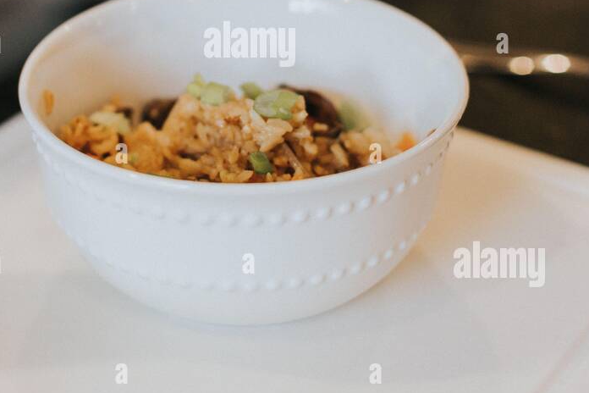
the fried rice near (232, 136) camera depth: 64.1 cm
the white ceramic bowl near (244, 218) camera depth: 57.5 cm
the point at (235, 335) camera depth: 62.9 cm
the point at (457, 240) camera depth: 68.9 cm
the point at (94, 300) camera depth: 64.9 cm
the point at (493, 308) camera depth: 64.6 cm
the white ceramic bowl near (244, 218)–the point at (235, 335) distance: 7.3 cm
